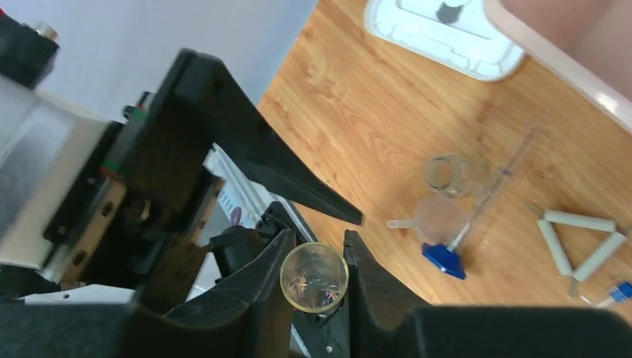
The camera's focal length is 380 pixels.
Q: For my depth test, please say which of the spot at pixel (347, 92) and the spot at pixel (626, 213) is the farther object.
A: the spot at pixel (347, 92)
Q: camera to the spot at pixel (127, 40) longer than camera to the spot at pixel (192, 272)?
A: yes
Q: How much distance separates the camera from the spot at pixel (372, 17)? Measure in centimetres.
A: approx. 50.8 cm
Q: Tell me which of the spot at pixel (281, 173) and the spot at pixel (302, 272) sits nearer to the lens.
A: the spot at pixel (302, 272)
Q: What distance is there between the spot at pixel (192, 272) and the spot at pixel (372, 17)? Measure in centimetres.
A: approx. 42.3 cm
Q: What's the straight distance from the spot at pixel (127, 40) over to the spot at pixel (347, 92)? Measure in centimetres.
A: approx. 31.0 cm
